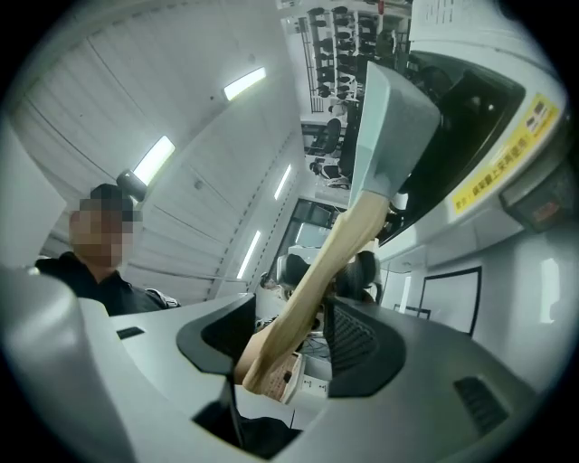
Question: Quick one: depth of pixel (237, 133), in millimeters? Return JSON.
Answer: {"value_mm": 2152}

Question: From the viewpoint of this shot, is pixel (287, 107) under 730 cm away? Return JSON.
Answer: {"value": true}

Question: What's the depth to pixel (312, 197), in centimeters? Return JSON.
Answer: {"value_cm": 460.2}

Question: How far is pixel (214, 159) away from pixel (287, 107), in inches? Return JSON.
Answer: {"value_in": 119.0}

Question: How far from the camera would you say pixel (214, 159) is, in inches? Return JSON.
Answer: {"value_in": 76.2}

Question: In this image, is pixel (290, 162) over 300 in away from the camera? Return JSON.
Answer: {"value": false}

